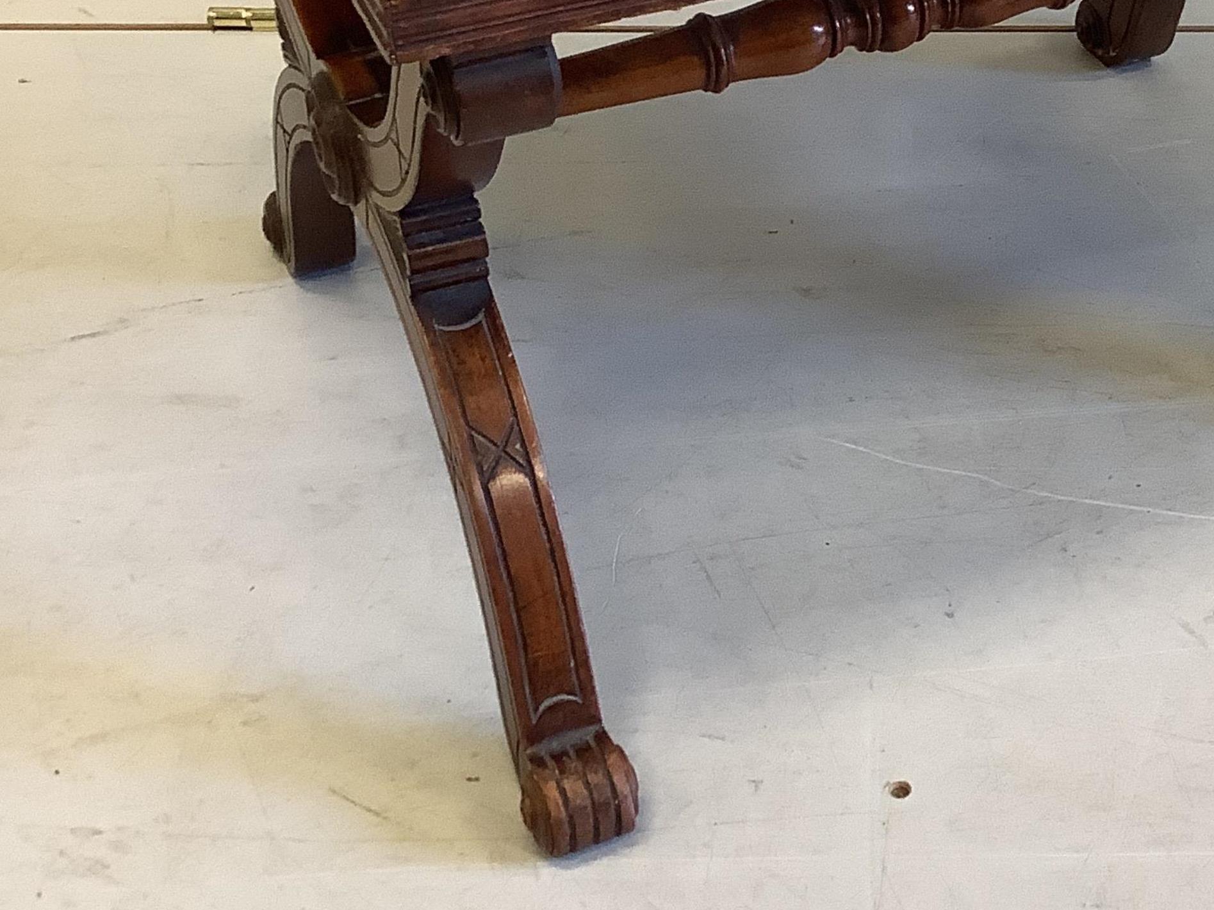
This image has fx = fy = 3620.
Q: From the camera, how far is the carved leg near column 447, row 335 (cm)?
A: 124.4 cm.
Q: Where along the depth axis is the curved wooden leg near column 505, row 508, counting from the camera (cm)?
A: 122.6 cm.
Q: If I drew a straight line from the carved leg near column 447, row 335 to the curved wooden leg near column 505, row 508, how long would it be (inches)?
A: 2.5 in.
